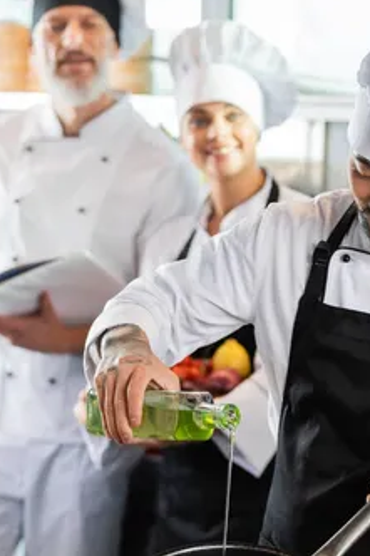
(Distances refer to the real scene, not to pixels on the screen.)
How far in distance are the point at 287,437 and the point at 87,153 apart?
5.26 ft

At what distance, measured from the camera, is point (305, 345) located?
2576 mm

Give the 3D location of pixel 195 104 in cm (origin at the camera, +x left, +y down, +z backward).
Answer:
(-3, -44, -392)

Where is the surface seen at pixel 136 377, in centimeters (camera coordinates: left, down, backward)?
(7, 15, -232)

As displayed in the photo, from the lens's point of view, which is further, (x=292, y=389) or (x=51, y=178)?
(x=51, y=178)

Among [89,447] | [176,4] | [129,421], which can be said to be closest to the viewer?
[129,421]

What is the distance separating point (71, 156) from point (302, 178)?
3.12 ft

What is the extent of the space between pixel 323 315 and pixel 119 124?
5.25 ft

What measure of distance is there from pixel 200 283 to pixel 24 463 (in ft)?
4.36

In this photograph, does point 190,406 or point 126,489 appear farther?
point 126,489

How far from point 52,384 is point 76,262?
0.47 metres

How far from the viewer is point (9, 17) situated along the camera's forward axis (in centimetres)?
519

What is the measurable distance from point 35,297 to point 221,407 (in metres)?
1.35

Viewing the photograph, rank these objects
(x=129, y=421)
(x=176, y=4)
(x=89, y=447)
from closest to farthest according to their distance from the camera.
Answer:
(x=129, y=421) < (x=89, y=447) < (x=176, y=4)

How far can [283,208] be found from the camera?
269 centimetres

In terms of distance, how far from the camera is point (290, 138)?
469 cm

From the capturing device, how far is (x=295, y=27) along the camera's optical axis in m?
4.74

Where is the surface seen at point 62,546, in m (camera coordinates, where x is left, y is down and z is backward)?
(0.31, 0.68, -3.84)

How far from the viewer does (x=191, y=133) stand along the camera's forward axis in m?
3.89

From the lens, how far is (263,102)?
160 inches

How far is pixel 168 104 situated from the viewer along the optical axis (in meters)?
4.77

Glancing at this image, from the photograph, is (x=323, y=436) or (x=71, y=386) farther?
(x=71, y=386)

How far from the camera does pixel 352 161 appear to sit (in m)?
2.47
